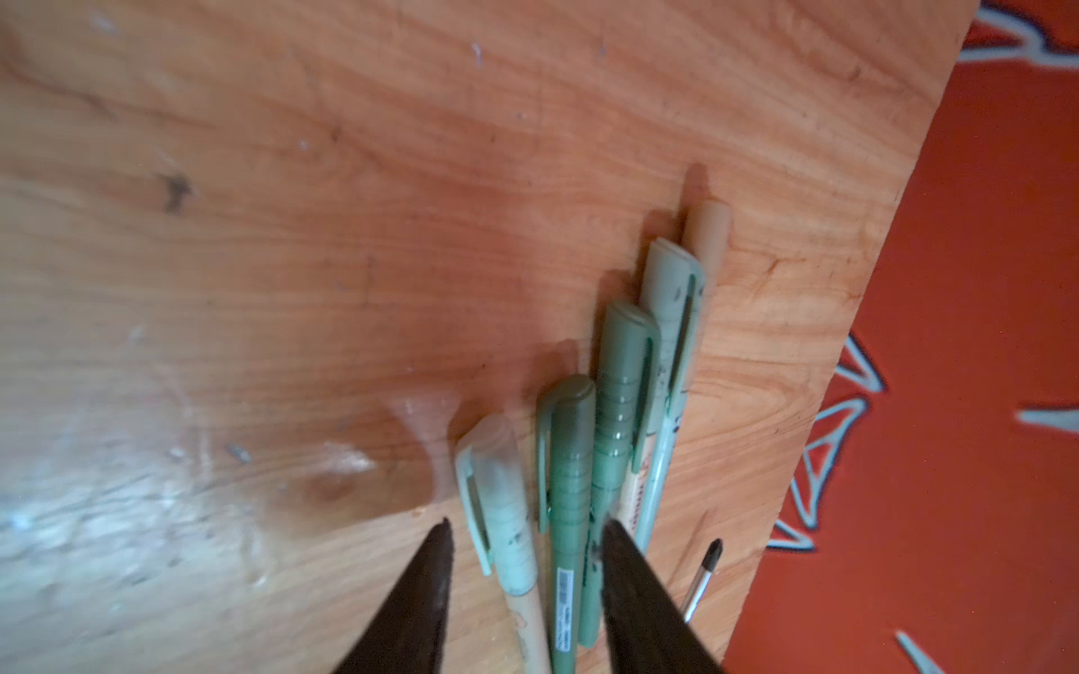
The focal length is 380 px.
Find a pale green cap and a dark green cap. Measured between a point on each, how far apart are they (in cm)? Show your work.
Pale green cap: pixel (497, 468), depth: about 9.7 cm
Dark green cap: pixel (569, 437), depth: about 10.8 cm
Difference in the image plane: about 2.0 cm
Depth difference = 10.8 - 9.7 = 1.1 cm
Distance = sqrt(difference in the image plane^2 + depth difference^2) = sqrt(2.0^2 + 1.1^2) = 2.3 cm
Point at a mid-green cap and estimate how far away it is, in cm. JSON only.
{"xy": [628, 361], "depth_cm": 10.9}
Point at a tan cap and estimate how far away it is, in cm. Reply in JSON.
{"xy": [708, 234], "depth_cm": 11.1}
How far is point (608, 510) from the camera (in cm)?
13.0
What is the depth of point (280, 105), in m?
0.064
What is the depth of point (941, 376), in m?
0.246
